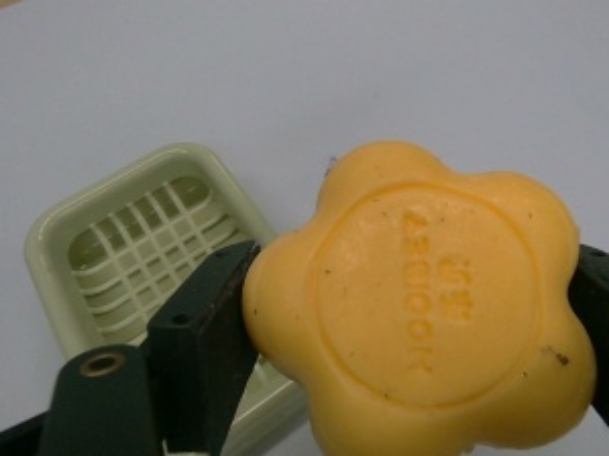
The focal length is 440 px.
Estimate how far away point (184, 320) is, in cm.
6.9
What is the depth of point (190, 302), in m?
0.073
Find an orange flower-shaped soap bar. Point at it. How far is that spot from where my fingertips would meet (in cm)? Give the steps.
Where the fingertips would meet: at (394, 273), depth ≈ 11.4 cm
Orange flower-shaped soap bar: at (408, 312), depth ≈ 6.3 cm
Forward = object depth − fingertip depth = 6.3 − 11.4 = -5.1 cm
Right of the fingertips ≈ -0.2 cm
Down from the fingertips ≈ 0.2 cm
Straight-line distance = √(forward² + right² + down²) = √((-5.1)² + (-0.2)² + 0.2²) = 5.1 cm
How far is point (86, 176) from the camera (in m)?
0.228
